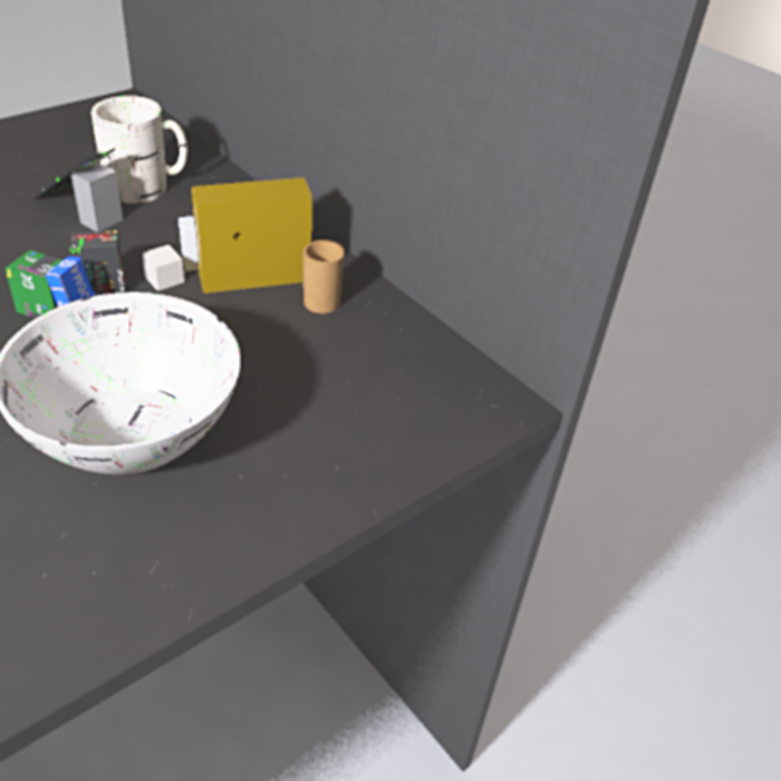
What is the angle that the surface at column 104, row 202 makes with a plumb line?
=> approximately 0 degrees
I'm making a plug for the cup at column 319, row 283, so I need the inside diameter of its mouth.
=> approximately 1.8 in
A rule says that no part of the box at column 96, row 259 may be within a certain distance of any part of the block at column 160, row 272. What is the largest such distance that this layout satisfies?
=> approximately 1.1 in
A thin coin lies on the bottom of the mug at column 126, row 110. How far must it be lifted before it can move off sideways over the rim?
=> approximately 4.9 in
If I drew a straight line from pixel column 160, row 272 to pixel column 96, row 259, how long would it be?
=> approximately 3.3 in
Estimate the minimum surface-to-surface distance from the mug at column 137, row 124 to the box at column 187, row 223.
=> approximately 7.0 in
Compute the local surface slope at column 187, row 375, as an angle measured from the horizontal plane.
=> approximately 52 degrees
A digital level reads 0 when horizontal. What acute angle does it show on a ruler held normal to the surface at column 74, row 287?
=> approximately 11 degrees
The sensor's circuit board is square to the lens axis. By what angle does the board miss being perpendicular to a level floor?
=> approximately 42 degrees
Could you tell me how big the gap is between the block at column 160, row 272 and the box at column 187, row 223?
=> approximately 0.5 in
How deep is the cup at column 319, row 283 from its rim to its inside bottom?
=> approximately 3.0 in
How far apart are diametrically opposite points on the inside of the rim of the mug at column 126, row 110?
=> approximately 3.5 in
